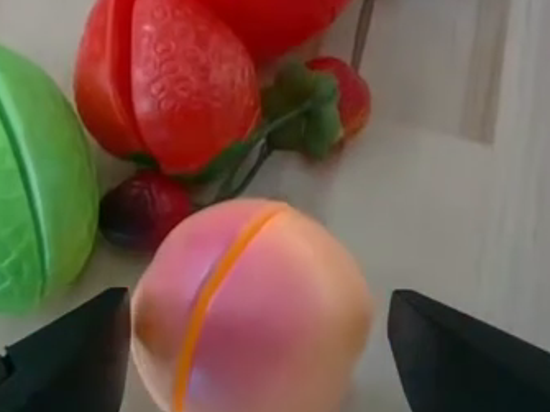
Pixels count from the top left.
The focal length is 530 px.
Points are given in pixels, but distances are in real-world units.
distance from pixel (x=127, y=123) to pixel (x=279, y=102)?
Answer: 0.05 metres
Can you tell how far pixel (x=235, y=276) is from the camera?
Answer: 0.10 metres
From this vantage point, how far off is pixel (x=534, y=381)?
Answer: 0.07 metres
How far is pixel (x=289, y=401) located from pixel (x=178, y=28)?
Answer: 0.09 metres
what depth is pixel (x=289, y=401) at
Answer: 0.10 metres
Checking: how far is pixel (x=178, y=28) from my camera right now?
Answer: 0.13 metres
How far from pixel (x=235, y=276) is pixel (x=534, y=381)?
Answer: 0.05 metres
